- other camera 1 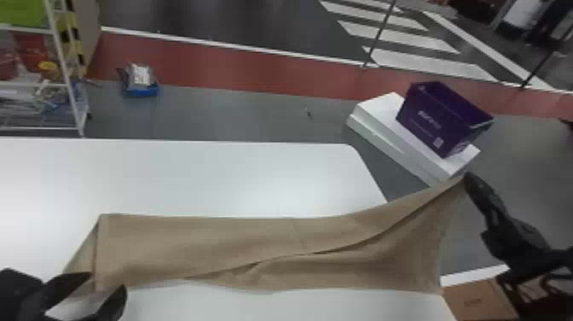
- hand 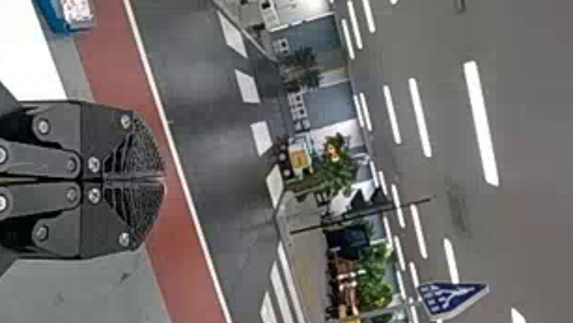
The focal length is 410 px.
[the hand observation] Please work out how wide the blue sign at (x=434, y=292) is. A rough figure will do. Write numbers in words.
thirty-eight centimetres
